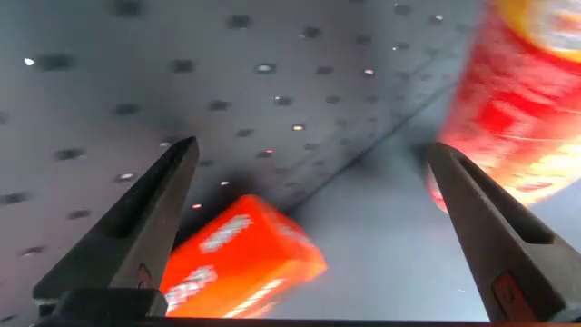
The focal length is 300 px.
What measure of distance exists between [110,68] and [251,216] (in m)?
0.082

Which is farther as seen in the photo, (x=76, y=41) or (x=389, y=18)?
(x=389, y=18)

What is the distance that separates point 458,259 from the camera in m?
0.200

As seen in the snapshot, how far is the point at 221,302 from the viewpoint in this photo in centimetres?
13.3

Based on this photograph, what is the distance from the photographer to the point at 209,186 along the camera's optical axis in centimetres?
16.1

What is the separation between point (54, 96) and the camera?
90 millimetres

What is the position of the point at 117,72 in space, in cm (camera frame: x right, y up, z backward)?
(-5.6, 3.1, -9.5)

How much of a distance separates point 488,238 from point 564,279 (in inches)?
0.81

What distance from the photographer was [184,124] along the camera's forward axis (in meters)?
0.125

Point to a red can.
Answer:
[517,108]

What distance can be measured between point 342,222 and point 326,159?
5.2cm

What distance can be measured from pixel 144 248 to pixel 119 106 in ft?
0.174

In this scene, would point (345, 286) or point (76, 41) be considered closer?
point (76, 41)

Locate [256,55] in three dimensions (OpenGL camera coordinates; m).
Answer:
(-0.014, 0.045, -0.120)

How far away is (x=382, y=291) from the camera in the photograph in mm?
203

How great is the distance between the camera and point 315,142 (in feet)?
0.615

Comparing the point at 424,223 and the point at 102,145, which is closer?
the point at 102,145

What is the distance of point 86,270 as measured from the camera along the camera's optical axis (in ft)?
0.222
